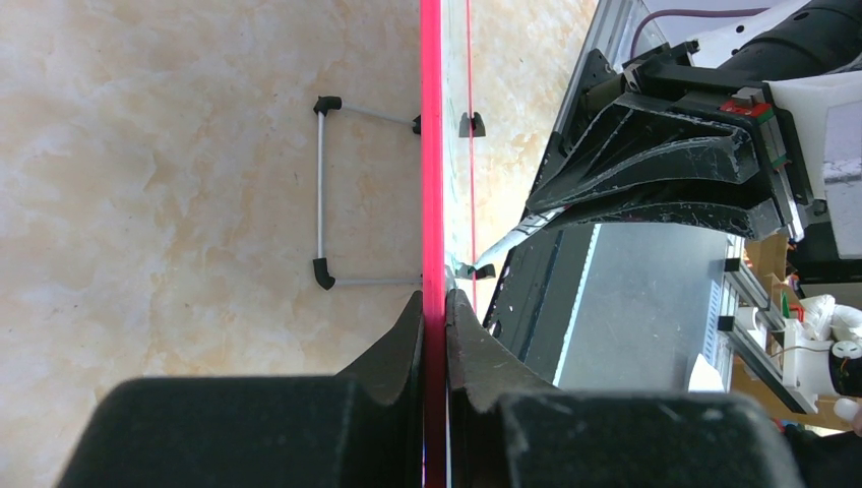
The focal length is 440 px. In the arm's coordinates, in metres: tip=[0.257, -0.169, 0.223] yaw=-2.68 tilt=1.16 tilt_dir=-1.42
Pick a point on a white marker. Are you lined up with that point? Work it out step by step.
White marker: pixel (534, 221)
Where the gripper would land, going straight down: (272, 316)
Gap right in the image: about 0.111 m
Gap up in the image: about 0.055 m
Image right, in the arm's axes = (cos(yaw), sin(yaw)) = (cos(-2.68), sin(-2.68)) = (-0.895, -0.445)
Image up, in the arm's axes = (-sin(yaw), cos(yaw)) = (0.445, -0.895)
Move = gap right * image right + gap up * image up = 0.111 * (-0.895, -0.445) + 0.055 * (0.445, -0.895) = (-0.075, -0.099) m
Target = tip + move = (0.257, -0.169) + (-0.075, -0.099) = (0.182, -0.268) m
Distance to move = sqrt((-0.075)^2 + (-0.099)^2) = 0.124 m
Lined up (within 0.02 m)? 0.124 >= 0.02, so no
